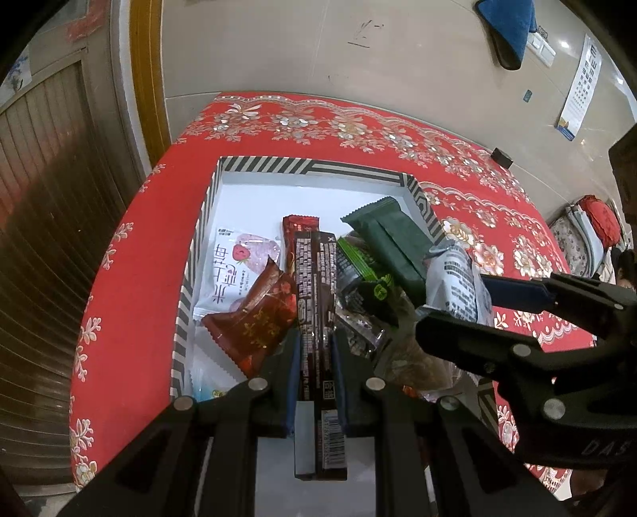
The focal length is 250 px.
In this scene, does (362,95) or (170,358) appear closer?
(170,358)

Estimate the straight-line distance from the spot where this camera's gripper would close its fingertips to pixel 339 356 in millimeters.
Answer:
34

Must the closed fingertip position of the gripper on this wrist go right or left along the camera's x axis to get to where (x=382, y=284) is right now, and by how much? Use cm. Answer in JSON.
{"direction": "right", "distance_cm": 4.2}

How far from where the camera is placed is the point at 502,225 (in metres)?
0.332

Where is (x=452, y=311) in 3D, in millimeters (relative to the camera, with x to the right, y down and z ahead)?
(57, 15, 89)

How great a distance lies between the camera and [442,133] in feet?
1.669

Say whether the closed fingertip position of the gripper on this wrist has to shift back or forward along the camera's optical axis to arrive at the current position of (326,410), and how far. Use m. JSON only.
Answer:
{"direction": "back", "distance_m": 0.026}

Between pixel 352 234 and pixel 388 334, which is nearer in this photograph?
pixel 388 334

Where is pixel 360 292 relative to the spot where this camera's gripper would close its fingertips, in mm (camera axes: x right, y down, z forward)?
(29, -23, 22)

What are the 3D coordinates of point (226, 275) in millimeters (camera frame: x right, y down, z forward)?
(-63, 1, 167)

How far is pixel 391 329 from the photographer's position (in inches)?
6.65

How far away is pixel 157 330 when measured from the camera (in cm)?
15.7

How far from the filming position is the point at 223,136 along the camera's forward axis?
30.7 centimetres

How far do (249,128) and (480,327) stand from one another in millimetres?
392

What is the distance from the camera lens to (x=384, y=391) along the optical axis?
73 millimetres

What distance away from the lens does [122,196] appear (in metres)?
0.415

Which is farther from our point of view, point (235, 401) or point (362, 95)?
point (362, 95)

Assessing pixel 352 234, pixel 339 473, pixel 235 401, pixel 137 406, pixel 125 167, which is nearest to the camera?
pixel 235 401

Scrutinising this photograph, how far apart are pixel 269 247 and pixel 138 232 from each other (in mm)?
144

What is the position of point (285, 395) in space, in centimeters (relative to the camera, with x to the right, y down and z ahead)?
(-1.0, 4.1, 7.5)

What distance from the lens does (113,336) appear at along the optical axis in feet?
0.470

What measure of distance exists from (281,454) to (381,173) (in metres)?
0.285

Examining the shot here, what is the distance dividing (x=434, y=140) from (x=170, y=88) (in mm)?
654

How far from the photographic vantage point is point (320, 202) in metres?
0.253

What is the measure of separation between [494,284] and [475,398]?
10.7cm

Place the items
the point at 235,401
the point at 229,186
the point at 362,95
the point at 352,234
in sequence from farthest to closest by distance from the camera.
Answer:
the point at 362,95
the point at 229,186
the point at 352,234
the point at 235,401

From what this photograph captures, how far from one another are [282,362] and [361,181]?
0.231 metres
